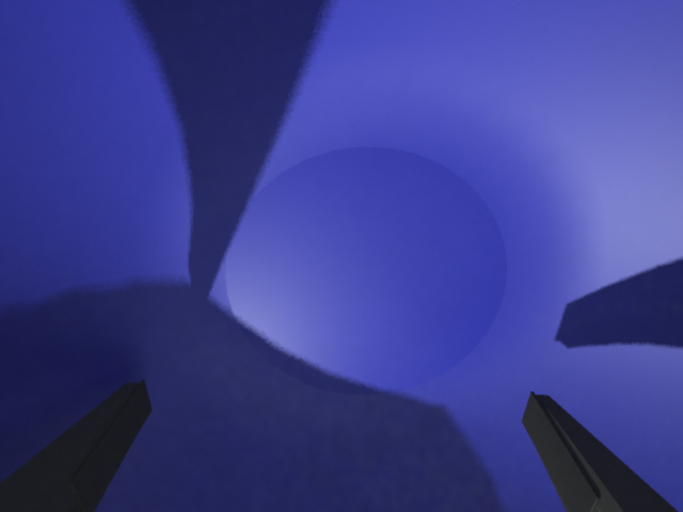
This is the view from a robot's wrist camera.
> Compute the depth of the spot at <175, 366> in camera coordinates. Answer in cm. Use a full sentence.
The camera sees the spot at <175, 366> at a depth of 10.2 centimeters.
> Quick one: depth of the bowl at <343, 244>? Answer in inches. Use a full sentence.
In camera coordinates, the bowl at <343, 244> has a depth of 3.7 inches.
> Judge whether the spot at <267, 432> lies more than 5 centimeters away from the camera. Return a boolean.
True
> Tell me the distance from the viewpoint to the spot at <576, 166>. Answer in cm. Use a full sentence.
The spot at <576, 166> appears at a camera distance of 7.7 centimeters.
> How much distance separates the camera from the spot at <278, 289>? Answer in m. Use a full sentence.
The spot at <278, 289> has a depth from the camera of 0.099 meters.
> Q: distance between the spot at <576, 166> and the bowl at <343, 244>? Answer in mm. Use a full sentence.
distance from the spot at <576, 166> to the bowl at <343, 244> is roughly 55 millimeters
